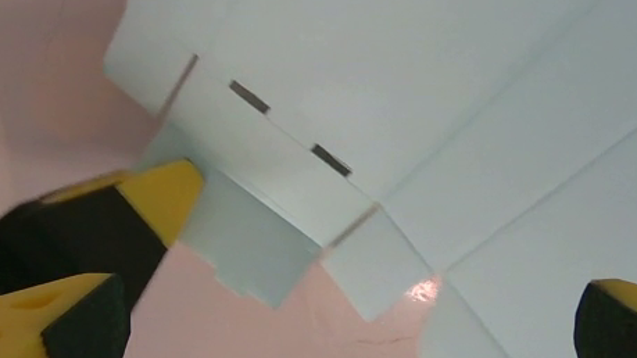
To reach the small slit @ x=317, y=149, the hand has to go left.
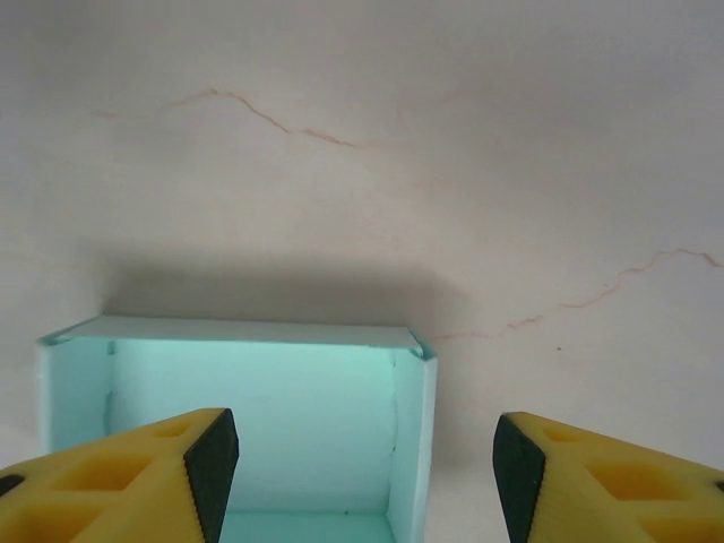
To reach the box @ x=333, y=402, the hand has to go left.
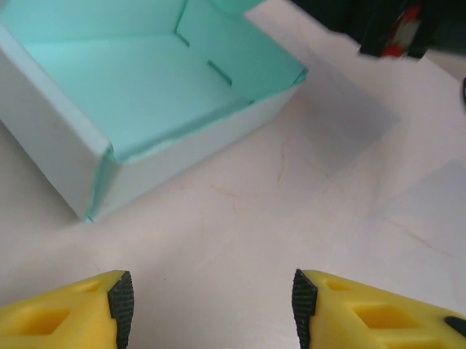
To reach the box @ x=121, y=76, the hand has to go left.
